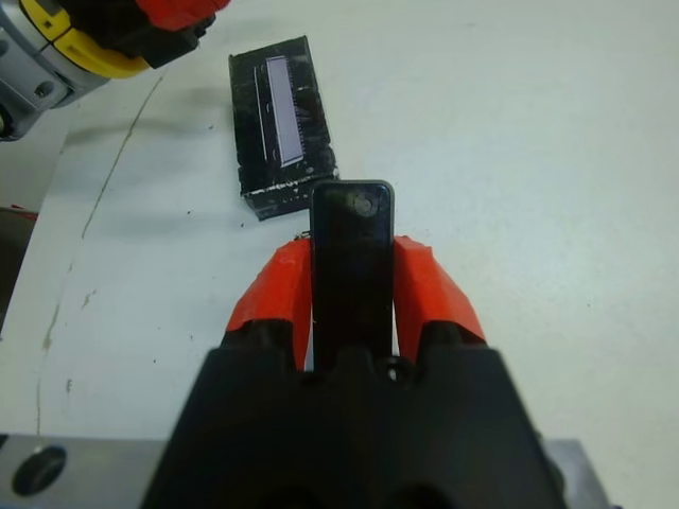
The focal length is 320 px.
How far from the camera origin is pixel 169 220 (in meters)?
0.20

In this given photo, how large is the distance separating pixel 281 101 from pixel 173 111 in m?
0.10

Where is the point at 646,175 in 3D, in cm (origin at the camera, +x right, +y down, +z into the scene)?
(15.9, -5.3, 16.7)

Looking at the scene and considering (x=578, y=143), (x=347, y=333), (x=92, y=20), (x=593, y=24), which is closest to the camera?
(x=347, y=333)

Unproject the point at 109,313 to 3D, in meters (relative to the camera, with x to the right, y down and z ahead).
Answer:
(-0.137, 0.022, 0.180)

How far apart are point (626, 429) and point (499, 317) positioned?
67mm

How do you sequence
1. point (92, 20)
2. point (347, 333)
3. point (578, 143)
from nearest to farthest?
point (347, 333)
point (92, 20)
point (578, 143)

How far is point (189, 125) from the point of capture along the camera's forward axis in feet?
0.73

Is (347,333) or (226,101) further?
(226,101)

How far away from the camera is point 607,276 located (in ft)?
0.50

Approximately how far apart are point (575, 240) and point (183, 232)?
21.8 cm

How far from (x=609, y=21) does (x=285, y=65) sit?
220mm

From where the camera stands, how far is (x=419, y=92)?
0.21m

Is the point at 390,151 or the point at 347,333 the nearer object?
the point at 347,333

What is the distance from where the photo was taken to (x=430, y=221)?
0.17 metres

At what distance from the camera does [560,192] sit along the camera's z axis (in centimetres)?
17.0

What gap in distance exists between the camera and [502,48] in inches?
8.24

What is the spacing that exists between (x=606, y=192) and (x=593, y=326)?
74mm

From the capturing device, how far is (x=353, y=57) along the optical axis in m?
0.22

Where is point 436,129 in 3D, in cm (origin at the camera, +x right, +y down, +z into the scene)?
(5.3, -8.9, 19.4)

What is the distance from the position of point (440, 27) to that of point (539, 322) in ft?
0.70

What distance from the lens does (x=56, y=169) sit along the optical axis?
8.88 inches
